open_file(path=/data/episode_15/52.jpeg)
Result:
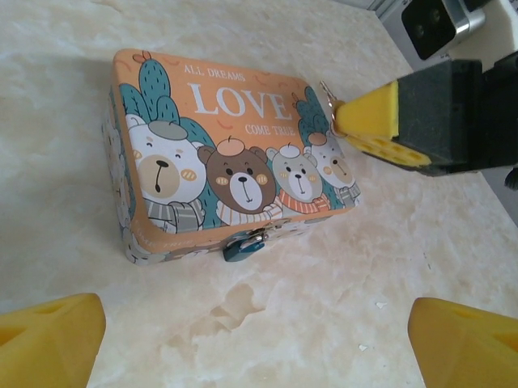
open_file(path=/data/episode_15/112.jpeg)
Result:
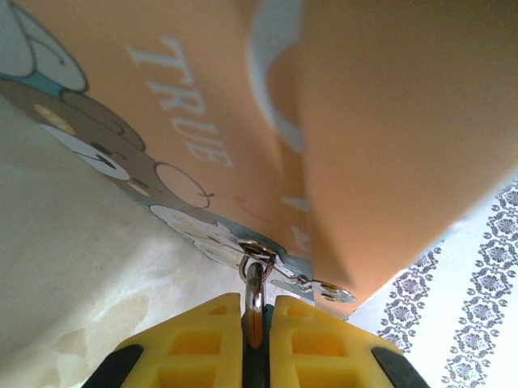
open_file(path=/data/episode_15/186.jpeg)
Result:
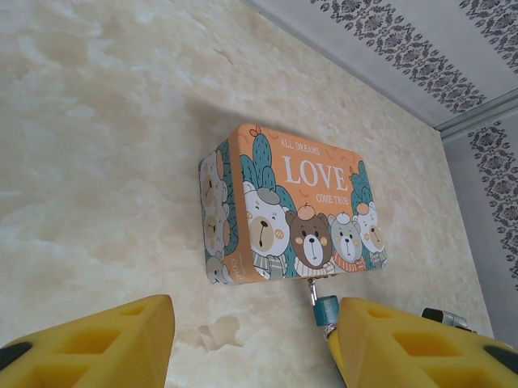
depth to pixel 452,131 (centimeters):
78
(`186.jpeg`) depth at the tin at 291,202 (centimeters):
27
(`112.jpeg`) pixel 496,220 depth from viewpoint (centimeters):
64
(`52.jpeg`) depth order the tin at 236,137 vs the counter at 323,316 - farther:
counter
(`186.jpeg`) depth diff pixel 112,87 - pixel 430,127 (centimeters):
-45
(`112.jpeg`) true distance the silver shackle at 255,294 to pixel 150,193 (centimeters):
4
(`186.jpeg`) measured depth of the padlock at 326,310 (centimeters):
30
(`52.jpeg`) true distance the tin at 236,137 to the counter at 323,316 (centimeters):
17
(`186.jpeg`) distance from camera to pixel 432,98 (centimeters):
71
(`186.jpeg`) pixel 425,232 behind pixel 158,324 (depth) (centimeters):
47
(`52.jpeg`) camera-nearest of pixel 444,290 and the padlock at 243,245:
padlock at 243,245
